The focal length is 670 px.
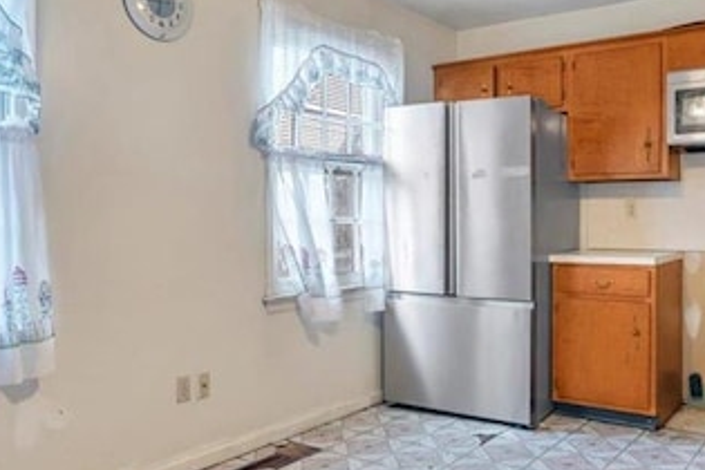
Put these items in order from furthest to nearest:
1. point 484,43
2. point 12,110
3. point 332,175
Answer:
point 484,43
point 332,175
point 12,110

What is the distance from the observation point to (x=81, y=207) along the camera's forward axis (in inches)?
106

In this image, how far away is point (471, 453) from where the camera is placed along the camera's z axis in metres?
3.14

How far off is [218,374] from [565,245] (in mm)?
2057

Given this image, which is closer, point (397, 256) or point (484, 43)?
point (397, 256)

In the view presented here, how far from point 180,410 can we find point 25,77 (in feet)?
4.84

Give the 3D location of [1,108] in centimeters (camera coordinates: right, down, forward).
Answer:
(-118, -43, 244)

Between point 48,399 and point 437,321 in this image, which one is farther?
point 437,321

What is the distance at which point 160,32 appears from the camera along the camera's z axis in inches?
115

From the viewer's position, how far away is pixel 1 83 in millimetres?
2414

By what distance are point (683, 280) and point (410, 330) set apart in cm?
164

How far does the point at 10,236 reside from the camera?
2.40 metres

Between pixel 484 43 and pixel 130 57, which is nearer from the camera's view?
pixel 130 57

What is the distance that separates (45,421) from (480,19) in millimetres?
3434

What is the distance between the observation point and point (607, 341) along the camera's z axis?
3.43 meters

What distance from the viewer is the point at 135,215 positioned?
285 cm

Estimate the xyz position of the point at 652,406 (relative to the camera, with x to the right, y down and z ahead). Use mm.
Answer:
(1558, 887, 3308)

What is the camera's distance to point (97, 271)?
8.99 feet

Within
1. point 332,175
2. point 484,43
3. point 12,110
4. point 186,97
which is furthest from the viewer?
point 484,43

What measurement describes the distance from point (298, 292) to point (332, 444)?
76 centimetres

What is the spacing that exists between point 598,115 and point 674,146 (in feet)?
1.52

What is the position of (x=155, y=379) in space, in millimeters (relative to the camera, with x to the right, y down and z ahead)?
(-804, 601, 2937)

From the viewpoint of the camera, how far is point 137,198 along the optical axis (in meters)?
2.86
